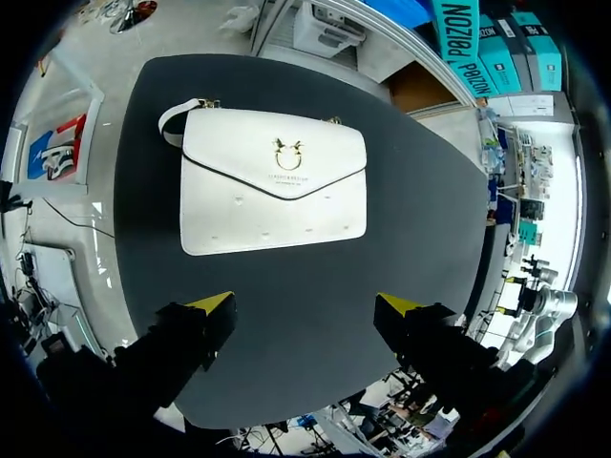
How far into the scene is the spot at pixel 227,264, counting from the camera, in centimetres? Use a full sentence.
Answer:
The spot at pixel 227,264 has a depth from the camera of 22.5 cm.
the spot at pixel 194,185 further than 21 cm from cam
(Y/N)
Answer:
N
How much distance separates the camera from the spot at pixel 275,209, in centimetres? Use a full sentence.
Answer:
In camera coordinates, the spot at pixel 275,209 has a depth of 18.0 cm.
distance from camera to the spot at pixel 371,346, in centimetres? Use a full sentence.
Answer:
Measured from the camera, the spot at pixel 371,346 is 37.6 cm away.
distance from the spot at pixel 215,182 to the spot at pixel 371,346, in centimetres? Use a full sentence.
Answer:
The actual distance between the spot at pixel 215,182 and the spot at pixel 371,346 is close to 43.8 cm.
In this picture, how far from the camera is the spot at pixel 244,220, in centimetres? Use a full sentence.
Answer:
The camera is separated from the spot at pixel 244,220 by 16.9 cm.
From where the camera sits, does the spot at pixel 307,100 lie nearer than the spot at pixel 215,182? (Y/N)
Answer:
N
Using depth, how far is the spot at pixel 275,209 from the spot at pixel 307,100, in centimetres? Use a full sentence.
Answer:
The vector from the spot at pixel 275,209 to the spot at pixel 307,100 has a length of 16.8 cm.
